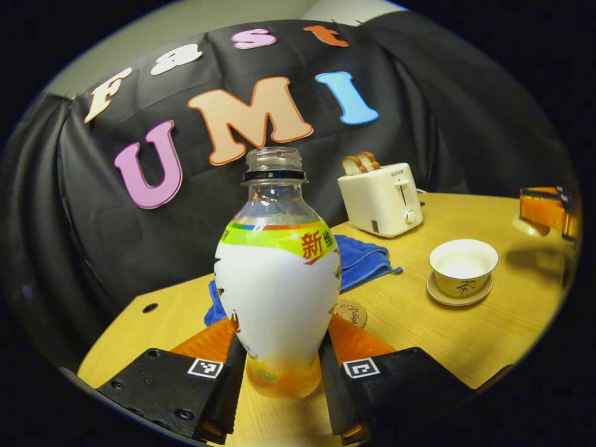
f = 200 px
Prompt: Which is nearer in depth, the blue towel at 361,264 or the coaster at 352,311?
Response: The coaster.

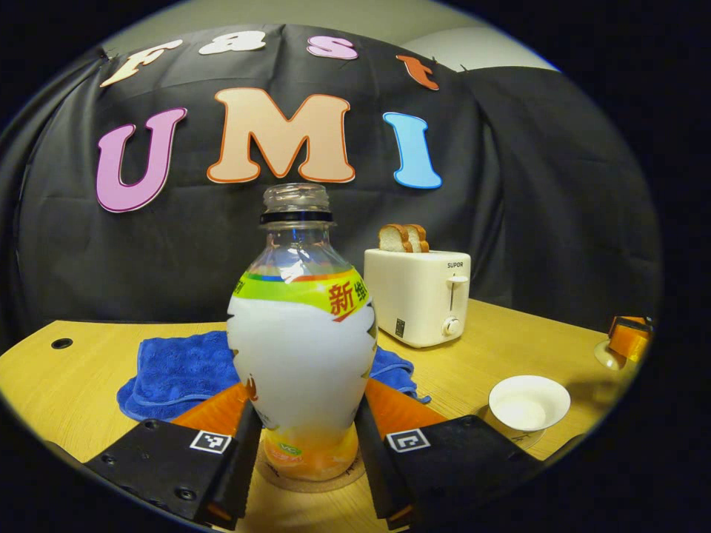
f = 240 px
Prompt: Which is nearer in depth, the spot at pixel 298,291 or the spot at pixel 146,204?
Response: The spot at pixel 298,291.

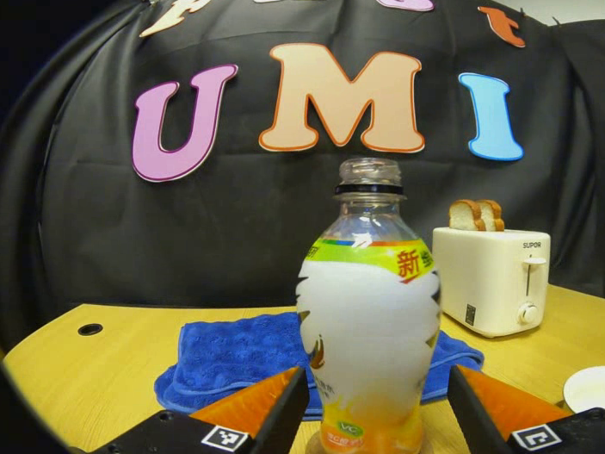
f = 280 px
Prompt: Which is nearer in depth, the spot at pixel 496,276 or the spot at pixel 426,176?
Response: The spot at pixel 496,276.

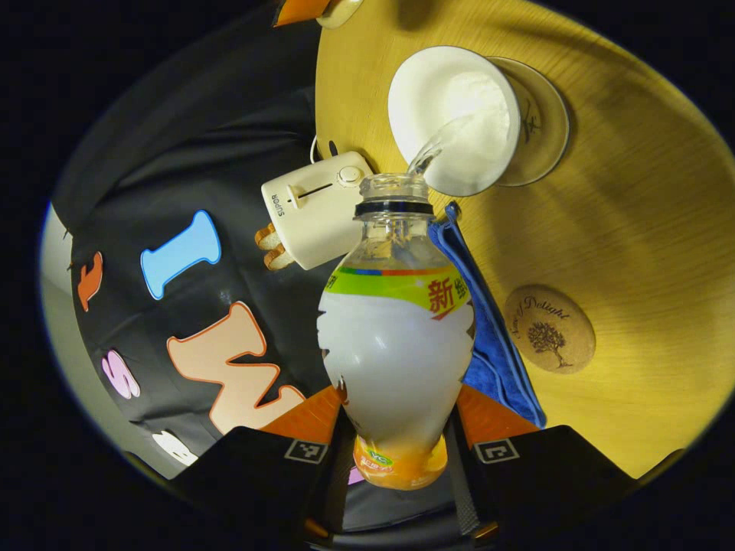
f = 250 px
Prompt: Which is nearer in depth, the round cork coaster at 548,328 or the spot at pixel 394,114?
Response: The spot at pixel 394,114.

